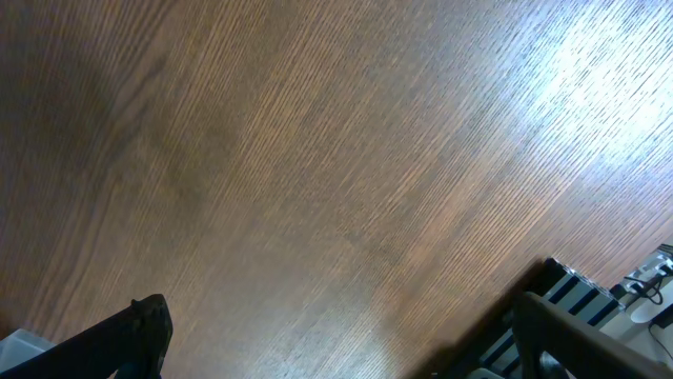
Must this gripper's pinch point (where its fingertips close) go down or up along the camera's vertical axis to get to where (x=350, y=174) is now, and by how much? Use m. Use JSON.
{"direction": "up", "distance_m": 0.045}

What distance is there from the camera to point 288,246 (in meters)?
0.277

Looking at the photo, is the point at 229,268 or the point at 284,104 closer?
the point at 284,104

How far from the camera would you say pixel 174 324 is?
313 millimetres

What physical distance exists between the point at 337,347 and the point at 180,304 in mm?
147

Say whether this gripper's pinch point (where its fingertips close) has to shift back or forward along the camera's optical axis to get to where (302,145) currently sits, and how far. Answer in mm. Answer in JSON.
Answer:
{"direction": "forward", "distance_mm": 151}

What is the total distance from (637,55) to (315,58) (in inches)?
8.05

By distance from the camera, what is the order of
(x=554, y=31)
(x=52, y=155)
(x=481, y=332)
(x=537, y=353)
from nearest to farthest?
(x=537, y=353), (x=554, y=31), (x=52, y=155), (x=481, y=332)

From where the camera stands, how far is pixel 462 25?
213mm

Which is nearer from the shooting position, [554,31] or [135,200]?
[554,31]

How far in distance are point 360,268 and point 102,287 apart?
229 millimetres

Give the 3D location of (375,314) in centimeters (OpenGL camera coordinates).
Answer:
(3.7, -11.0, -29.8)

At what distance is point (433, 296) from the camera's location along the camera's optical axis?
28.8cm

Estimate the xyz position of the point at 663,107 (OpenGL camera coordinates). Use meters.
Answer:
(0.219, 0.053, -0.225)

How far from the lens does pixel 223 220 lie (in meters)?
0.271

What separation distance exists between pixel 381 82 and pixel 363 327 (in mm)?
209

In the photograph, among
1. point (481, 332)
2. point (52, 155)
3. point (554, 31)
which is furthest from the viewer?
point (481, 332)

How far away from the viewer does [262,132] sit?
9.59 inches

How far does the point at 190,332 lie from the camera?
315 mm

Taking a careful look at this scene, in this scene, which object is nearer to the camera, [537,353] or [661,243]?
[537,353]

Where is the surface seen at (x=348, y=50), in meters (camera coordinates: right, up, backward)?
(0.010, 0.090, -0.221)

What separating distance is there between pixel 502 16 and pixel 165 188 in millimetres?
263

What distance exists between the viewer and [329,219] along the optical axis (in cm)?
26.6

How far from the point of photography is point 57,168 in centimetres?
26.1

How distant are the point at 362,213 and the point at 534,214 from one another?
5.14 inches

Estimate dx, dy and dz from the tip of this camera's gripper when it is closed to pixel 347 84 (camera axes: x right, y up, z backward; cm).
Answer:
(1.0, 10.4, -13.4)

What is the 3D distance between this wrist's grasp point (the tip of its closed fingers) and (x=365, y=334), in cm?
23.4
